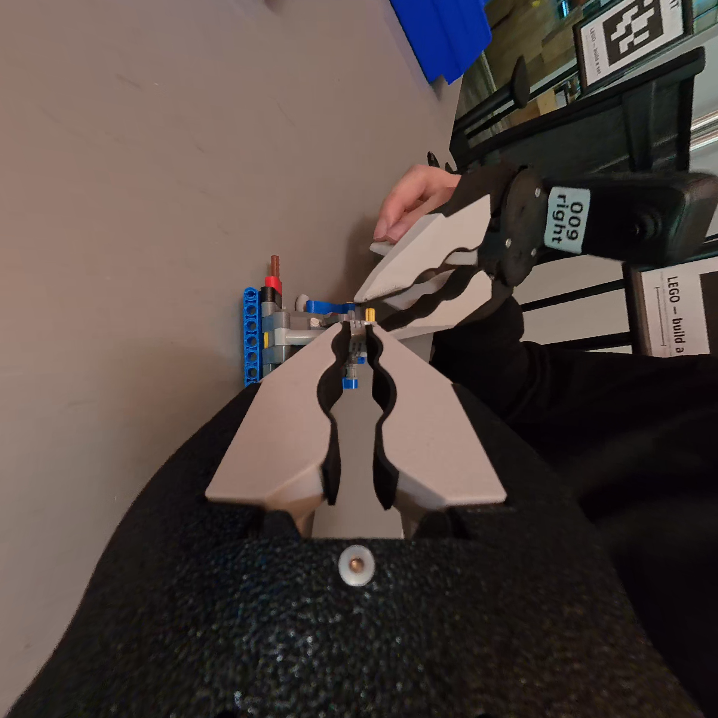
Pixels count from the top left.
Distance between point column 104, row 188 and point column 71, row 117 please
Measure in centimetres.
Answer:
2.8cm
From the camera, how far is point column 610, row 323 in centimetres?
Answer:
214.9cm
How far off is point column 337, row 251 from whoever took this picture in centimetres?
Answer:
23.8cm
Which lies at a shorter distance from the camera: point column 252, row 409 or point column 104, row 188?
Answer:
point column 252, row 409
I want to know how far point column 252, row 409 is from point column 337, row 251. Measure in centimetres.
Answer:
18.2cm
How far is point column 476, row 295 from me, looking through this camera in centimetres?
Answer:
19.9cm
